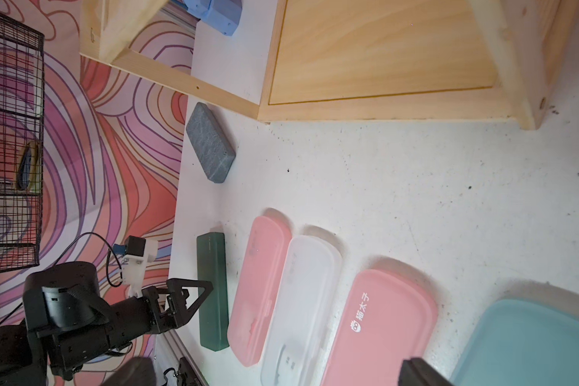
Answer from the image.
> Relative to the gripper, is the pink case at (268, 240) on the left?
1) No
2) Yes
2
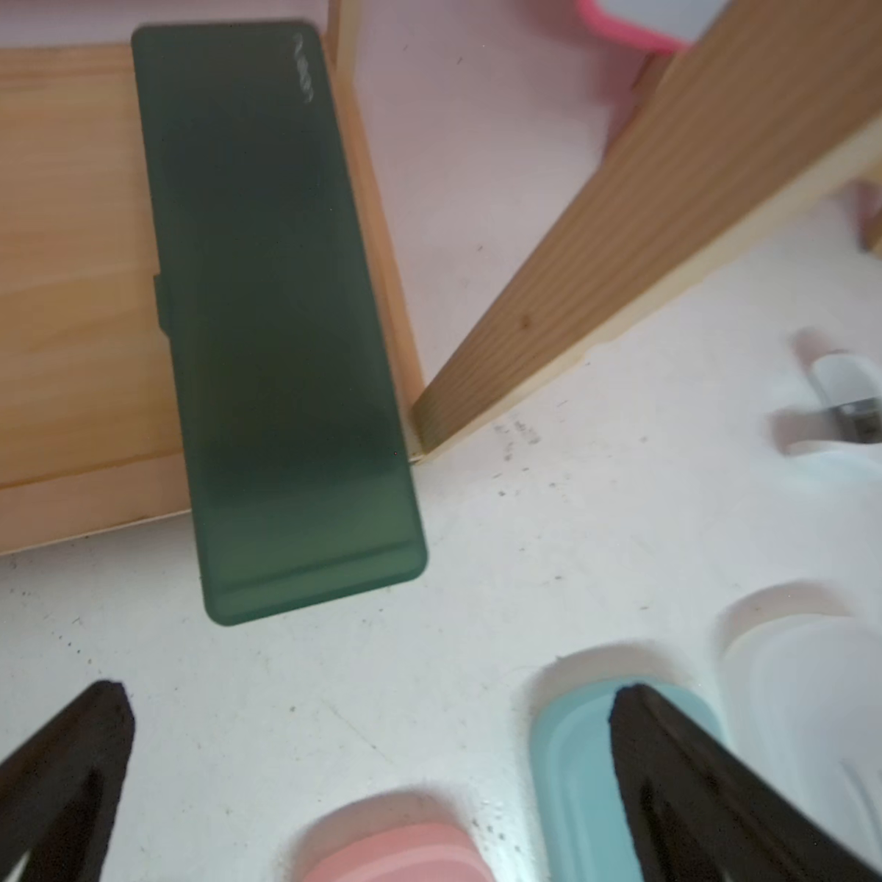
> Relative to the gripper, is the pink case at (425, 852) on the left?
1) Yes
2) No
2
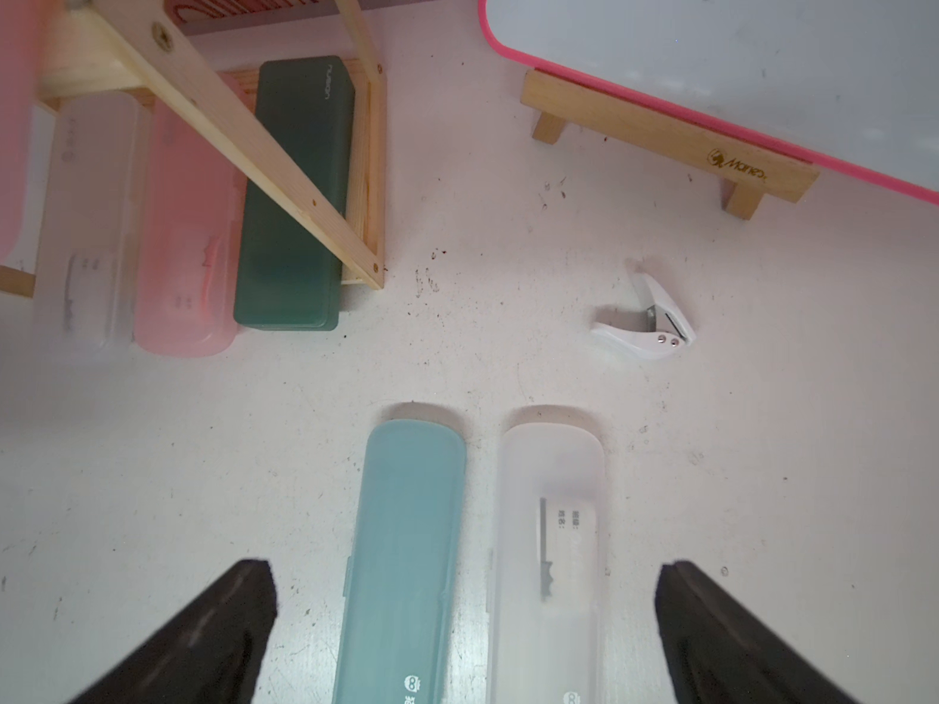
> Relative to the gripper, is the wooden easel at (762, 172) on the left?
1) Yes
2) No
2
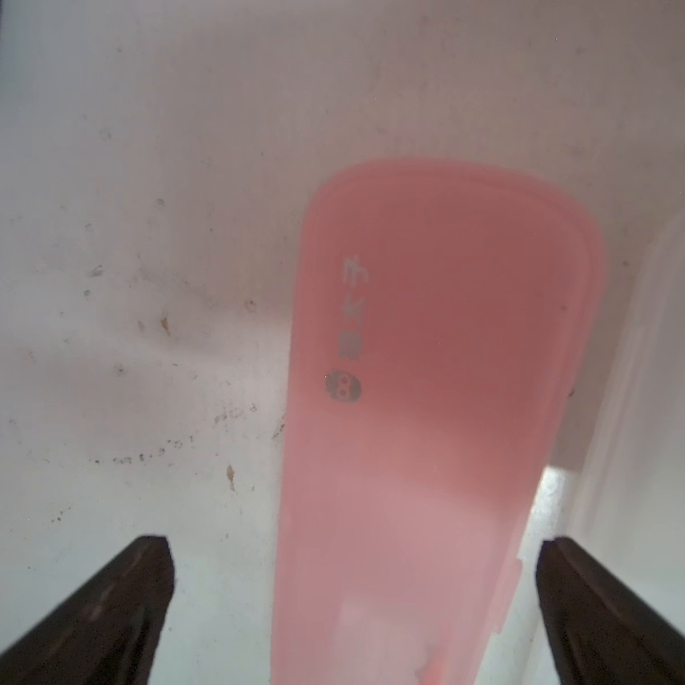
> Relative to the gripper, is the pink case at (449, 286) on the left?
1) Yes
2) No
2
